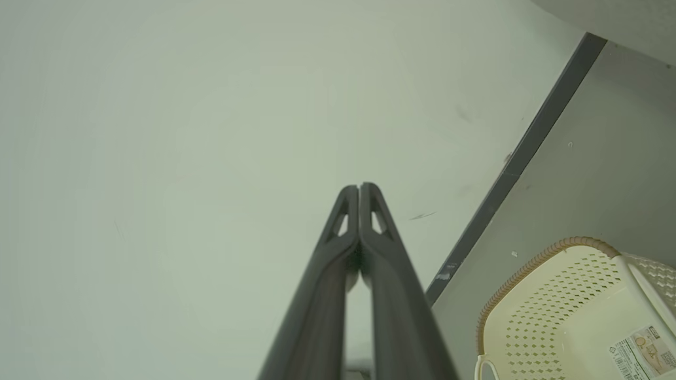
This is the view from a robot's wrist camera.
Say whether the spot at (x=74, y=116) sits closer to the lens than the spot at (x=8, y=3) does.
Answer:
no
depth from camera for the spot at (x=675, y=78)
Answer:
It's 0.393 m away.
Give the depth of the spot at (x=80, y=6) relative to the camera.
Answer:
Looks like 0.423 m.
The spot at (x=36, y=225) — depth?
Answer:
Roughly 0.577 m from the viewpoint.
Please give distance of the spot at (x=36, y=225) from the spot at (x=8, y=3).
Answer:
Close to 0.368 m.
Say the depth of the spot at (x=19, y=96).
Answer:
The depth is 0.466 m.
